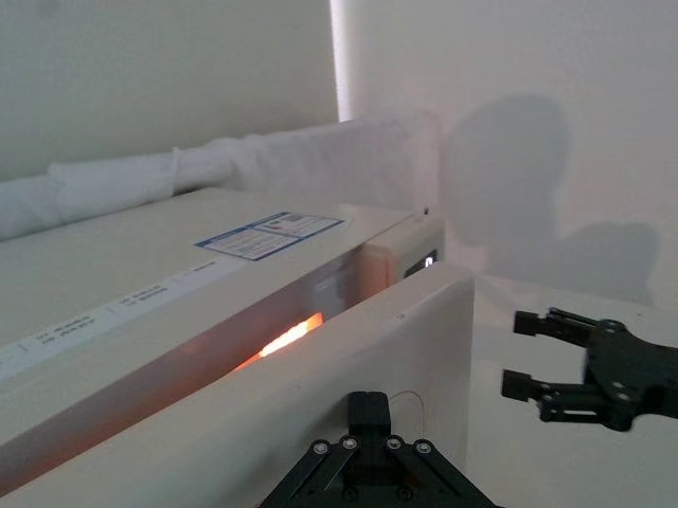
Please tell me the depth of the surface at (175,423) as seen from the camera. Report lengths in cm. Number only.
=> 14.2
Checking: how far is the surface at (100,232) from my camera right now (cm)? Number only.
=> 34.2
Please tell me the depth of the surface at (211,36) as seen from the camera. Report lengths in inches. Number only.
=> 24.5
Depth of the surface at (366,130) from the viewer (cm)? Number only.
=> 73.9
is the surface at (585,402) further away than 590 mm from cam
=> No
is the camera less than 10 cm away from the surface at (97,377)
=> No
